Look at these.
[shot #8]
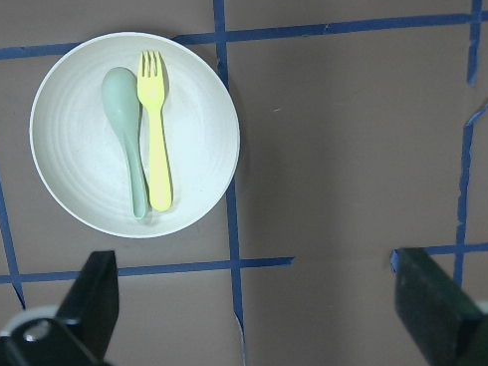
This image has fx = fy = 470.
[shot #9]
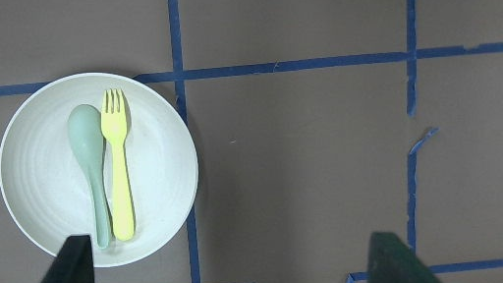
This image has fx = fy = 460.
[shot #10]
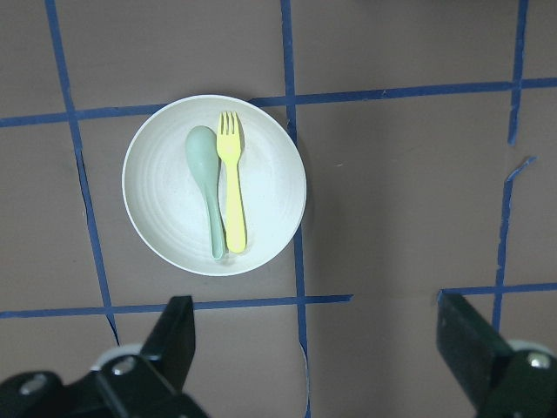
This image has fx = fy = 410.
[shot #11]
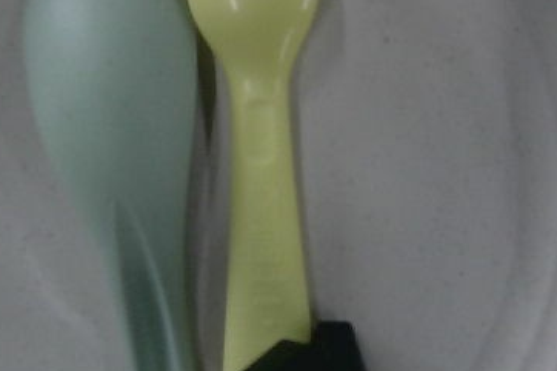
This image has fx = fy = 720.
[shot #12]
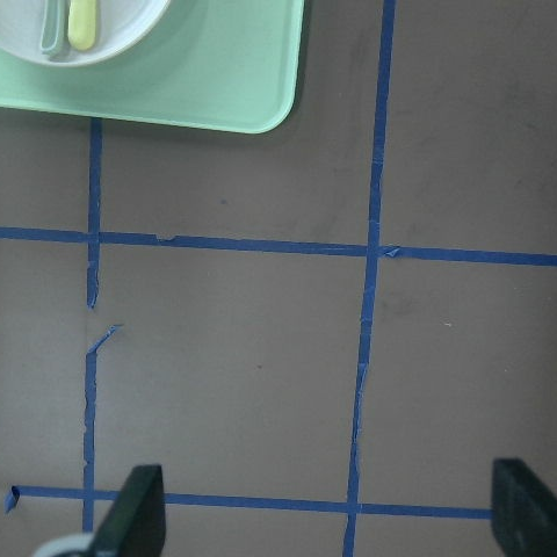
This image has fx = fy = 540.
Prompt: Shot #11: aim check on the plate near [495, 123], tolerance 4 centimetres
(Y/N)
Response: N

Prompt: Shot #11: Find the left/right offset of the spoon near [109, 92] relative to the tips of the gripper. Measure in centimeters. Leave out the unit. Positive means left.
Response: +4.0

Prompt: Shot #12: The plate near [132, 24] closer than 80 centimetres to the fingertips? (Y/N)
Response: Y

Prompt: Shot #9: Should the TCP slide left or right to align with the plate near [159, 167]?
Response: left

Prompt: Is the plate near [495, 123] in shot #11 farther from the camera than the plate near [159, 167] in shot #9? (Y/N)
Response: N

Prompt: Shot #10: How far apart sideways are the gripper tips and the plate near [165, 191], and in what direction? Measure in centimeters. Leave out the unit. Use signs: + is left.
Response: +15.4

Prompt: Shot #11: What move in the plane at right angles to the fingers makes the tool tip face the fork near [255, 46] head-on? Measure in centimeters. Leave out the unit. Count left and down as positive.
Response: +1.1, -7.2

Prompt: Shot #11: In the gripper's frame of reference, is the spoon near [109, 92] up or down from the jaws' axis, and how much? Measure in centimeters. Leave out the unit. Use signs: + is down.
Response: -6.3

